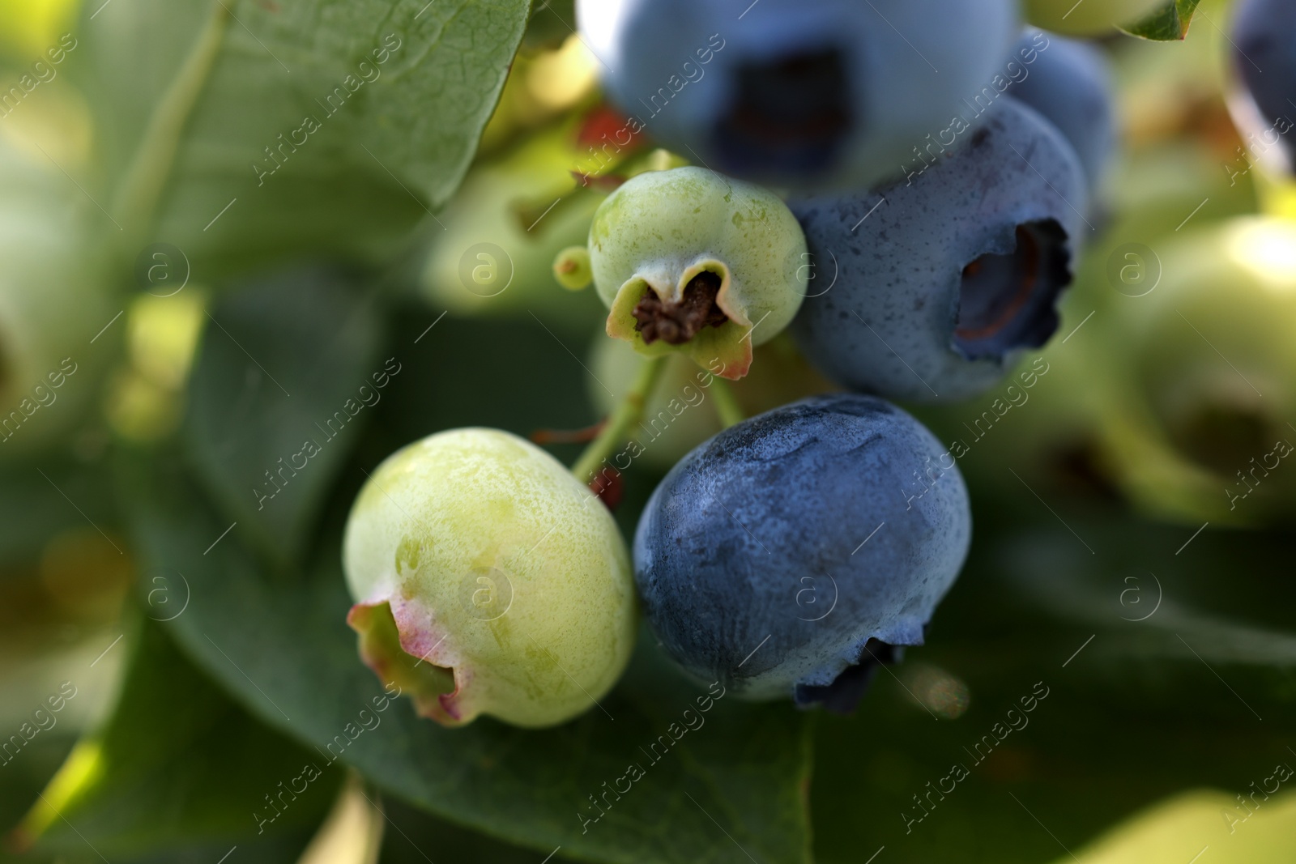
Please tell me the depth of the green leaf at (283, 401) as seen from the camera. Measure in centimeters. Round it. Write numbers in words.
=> Eight centimetres
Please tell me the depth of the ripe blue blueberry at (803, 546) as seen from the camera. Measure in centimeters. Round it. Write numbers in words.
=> Five centimetres
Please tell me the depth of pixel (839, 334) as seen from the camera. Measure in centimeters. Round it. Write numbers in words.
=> Six centimetres
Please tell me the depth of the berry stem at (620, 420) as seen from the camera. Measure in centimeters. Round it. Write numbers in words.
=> Six centimetres
